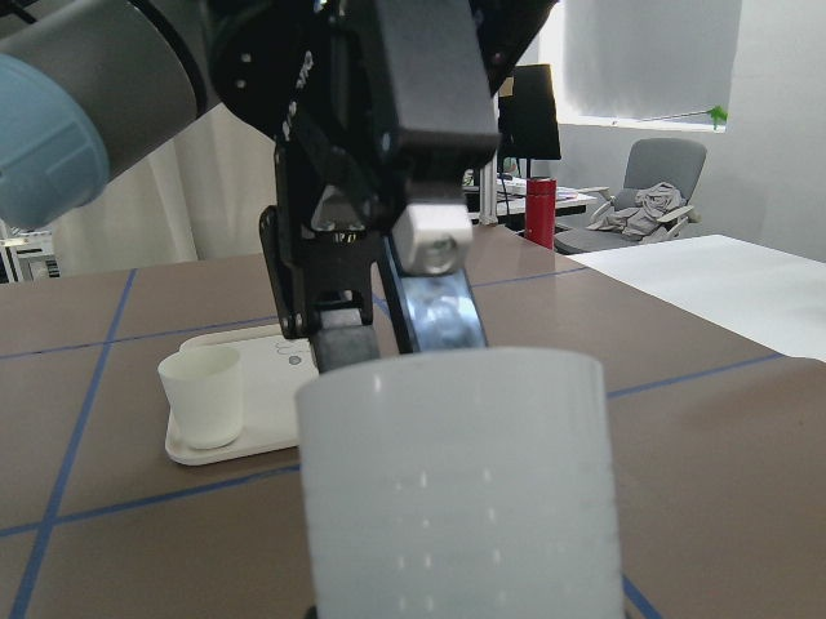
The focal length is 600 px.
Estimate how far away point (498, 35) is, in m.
0.215
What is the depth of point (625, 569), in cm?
42.2
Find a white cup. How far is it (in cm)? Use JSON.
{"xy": [201, 374], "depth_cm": 59.3}
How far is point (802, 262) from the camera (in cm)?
138.9
